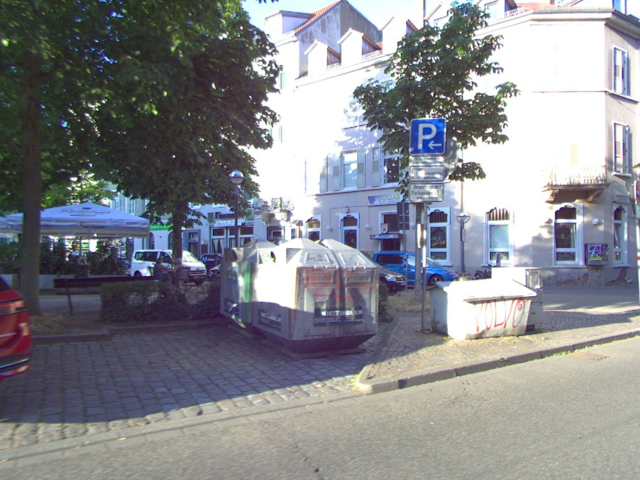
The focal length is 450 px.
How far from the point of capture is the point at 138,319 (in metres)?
8.14

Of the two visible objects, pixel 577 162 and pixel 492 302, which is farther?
pixel 577 162

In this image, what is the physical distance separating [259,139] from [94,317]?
15.3ft

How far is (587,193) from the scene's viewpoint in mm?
22840

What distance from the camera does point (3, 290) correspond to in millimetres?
3964

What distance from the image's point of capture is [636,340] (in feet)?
25.8

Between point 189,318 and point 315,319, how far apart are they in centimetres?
342

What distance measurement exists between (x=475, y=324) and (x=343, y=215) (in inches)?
897

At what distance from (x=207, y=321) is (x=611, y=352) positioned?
6.81m

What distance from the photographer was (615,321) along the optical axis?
9.37m

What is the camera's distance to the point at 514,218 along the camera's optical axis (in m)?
23.6

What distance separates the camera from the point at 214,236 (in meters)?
36.7

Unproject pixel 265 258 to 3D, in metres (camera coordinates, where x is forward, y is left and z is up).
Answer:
(6.82, 0.84, -0.27)

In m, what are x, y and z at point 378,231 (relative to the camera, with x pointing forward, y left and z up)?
(27.08, -3.44, 0.46)

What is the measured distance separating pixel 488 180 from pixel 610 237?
674 centimetres

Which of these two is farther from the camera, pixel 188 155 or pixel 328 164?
pixel 328 164

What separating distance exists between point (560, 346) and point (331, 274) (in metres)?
3.88

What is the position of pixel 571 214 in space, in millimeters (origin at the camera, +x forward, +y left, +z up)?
(23384, -12757, 1249)

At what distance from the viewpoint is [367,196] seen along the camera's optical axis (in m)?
28.3

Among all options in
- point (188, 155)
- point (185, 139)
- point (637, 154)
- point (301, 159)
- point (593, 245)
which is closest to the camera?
point (185, 139)

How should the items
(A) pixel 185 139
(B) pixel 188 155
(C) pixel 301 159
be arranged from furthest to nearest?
(C) pixel 301 159 → (B) pixel 188 155 → (A) pixel 185 139

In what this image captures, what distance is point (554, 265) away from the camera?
75.9ft

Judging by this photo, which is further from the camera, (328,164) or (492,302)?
(328,164)
